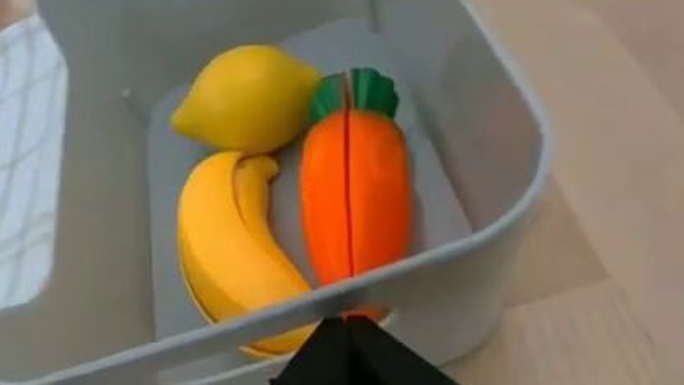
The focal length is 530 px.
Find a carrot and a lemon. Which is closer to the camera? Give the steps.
Carrot: at (356, 197), depth ~ 15.6 cm
Lemon: at (241, 96), depth ~ 18.7 cm
Comparison: 15.6 < 18.7
Answer: carrot
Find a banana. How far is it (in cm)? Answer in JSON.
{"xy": [229, 249], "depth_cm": 16.3}
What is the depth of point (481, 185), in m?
0.153
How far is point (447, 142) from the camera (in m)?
0.175
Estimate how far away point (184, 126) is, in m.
0.203
